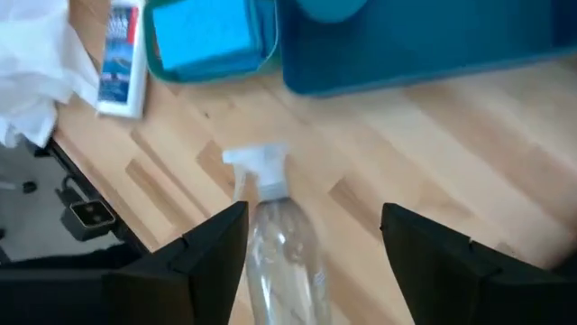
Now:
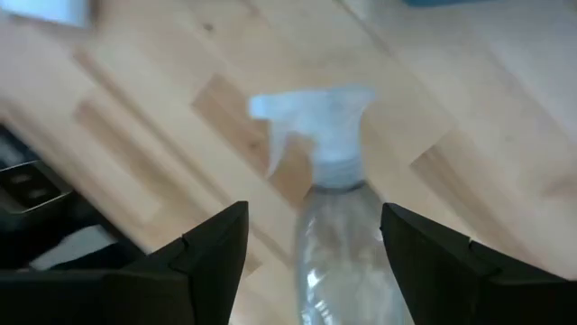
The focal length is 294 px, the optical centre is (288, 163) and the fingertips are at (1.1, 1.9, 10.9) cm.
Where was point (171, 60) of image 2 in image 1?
[185, 134]
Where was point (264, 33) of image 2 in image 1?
[237, 117]
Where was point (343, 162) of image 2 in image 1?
[274, 186]
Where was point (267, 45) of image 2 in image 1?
[238, 123]
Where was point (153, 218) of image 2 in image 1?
[168, 237]
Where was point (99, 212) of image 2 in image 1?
[134, 234]
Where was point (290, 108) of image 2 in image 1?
[244, 156]
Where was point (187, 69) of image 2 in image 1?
[193, 138]
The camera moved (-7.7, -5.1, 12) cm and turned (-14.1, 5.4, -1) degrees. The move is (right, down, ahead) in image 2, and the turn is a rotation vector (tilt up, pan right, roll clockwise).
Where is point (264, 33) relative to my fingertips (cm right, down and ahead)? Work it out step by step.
Same point in image 1: (237, 117)
Lens distortion: small
Corrected for the turn = (237, 117) rotated by (14.1, -5.4, 1) degrees = (204, 35)
Parallax in x = 204 - 264 = -60 px
Pixels from centre = 204 - 288 = -84 px
Depth = (focal length × move right - pixels from centre × move ahead) / parallax = (294 × (-7.7) - (-84) × 12) / (-60) = (-2263.8 - (-1008)) / (-60) = -1255.8 / (-60) = 20.9 cm
Right of the camera = (x - centre x) × depth / focal length = (264 - 288) × 20.9 / 294 = -1.7 cm
Down from the camera = (y - centre y) × depth / focal length = (33 - 163) × 20.9 / 294 = -9.2 cm
Offset = (right, down, depth) - fingertips = (-1.7, -9.2, 20.9) - (1.1, 1.9, 10.9) = (-2.8, -11.1, 10.0) cm
Between the fingers? no
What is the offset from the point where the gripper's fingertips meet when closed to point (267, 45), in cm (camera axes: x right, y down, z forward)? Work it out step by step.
Same point in image 1: (238, 123)
Lens distortion: small
Corrected for the turn = (238, 123) rotated by (14.1, -5.4, 1) degrees = (206, 42)
Parallax in x = 206 - 267 = -61 px
Pixels from centre = 206 - 288 = -82 px
Depth = (focal length × move right - pixels from centre × move ahead) / parallax = (294 × (-7.7) - (-82) × 12) / (-61) = (-2263.8 - (-984)) / (-61) = -1279.8 / (-61) = 21.0 cm
Right of the camera = (x - centre x) × depth / focal length = (267 - 288) × 21.0 / 294 = -1.5 cm
Down from the camera = (y - centre y) × depth / focal length = (45 - 163) × 21.0 / 294 = -8.4 cm
Offset = (right, down, depth) - fingertips = (-1.5, -8.4, 21.0) - (1.1, 1.9, 10.9) = (-2.6, -10.3, 10.1) cm
Between the fingers? no
